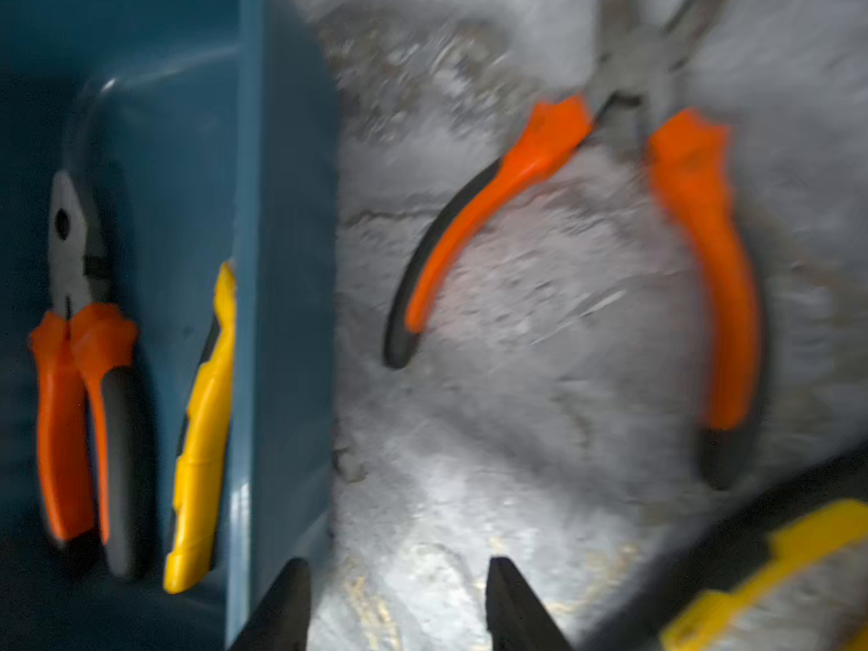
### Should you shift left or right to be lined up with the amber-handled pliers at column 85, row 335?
The lateral correction needed for the amber-handled pliers at column 85, row 335 is to the left.

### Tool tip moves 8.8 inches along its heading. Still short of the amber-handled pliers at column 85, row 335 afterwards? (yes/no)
No.

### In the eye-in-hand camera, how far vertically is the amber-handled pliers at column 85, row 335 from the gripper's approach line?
In the end effector frame, the vertical misalignment between the approach axis and the amber-handled pliers at column 85, row 335 is 0.3 inches up.

